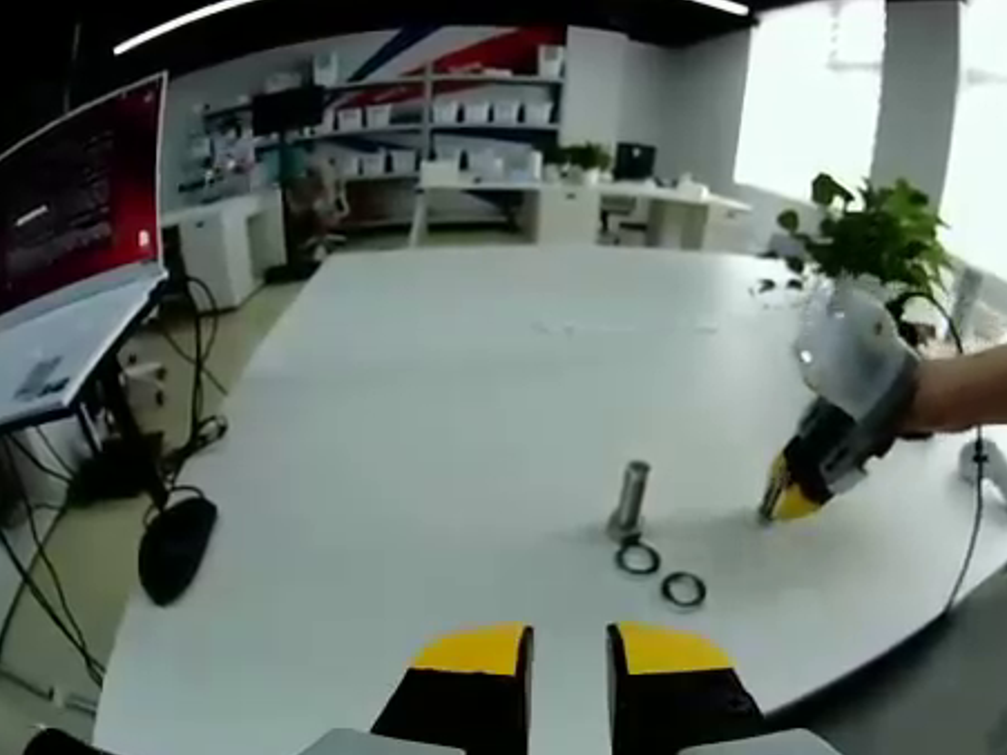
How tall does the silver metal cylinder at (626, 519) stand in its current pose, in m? 0.066 m
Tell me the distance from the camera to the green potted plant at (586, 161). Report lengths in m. 3.249 m
